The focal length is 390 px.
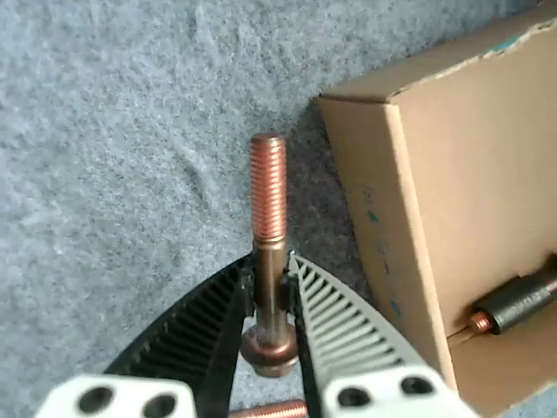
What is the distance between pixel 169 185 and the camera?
153mm

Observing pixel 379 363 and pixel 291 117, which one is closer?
pixel 379 363

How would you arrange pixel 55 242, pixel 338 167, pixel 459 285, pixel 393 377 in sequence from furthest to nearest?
1. pixel 459 285
2. pixel 338 167
3. pixel 55 242
4. pixel 393 377

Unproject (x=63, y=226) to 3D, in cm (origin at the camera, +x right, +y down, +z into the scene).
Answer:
(-7.9, 0.7, 14.6)

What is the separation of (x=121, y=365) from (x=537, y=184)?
216 millimetres

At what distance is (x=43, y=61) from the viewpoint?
0.130 meters

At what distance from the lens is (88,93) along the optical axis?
5.37 inches

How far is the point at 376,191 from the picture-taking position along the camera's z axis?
0.139 meters

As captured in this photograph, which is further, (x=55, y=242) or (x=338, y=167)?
(x=338, y=167)

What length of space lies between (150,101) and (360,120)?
2.97 inches

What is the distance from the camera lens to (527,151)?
0.200m

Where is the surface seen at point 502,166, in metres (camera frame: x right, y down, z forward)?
(0.113, -0.021, 0.197)

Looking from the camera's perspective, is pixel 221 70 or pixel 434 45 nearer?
pixel 221 70

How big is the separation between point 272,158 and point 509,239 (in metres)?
0.171

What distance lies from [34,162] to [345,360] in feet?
0.401

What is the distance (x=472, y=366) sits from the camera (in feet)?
0.642

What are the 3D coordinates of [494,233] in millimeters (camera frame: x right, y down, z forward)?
(115, 14, 209)

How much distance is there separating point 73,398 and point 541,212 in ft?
0.765

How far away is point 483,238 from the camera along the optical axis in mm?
207

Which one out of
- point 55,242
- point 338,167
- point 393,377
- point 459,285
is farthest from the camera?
point 459,285

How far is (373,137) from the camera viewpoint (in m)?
0.124

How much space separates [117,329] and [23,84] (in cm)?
9.8

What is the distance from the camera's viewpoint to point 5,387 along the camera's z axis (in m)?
0.155
